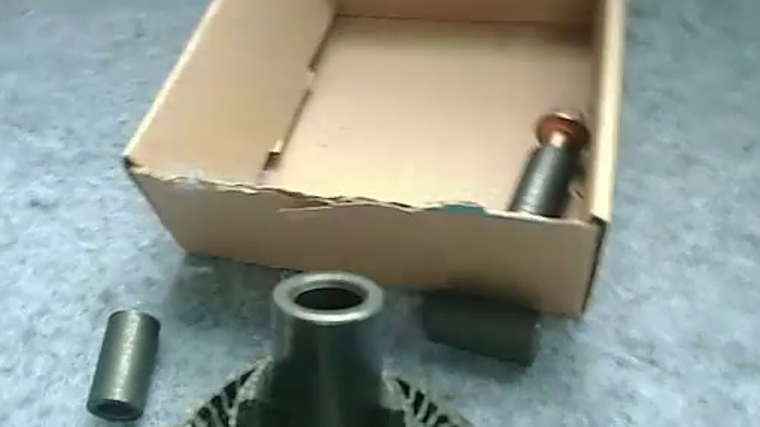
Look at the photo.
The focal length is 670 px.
Tip to tip, the loose sleeve @ [124, 365] measures about 3.6 centimetres.
The real-world distance between the box @ [367, 234] and the loose sleeve @ [124, 365] is approximately 9.0 centimetres.
The loose sleeve @ [124, 365] has a depth from the camera of 21.9 centimetres.
The loose sleeve @ [124, 365] is roughly 1.8 centimetres across.
The box @ [367, 234] lies at roughly 21.7 centimetres from the camera.
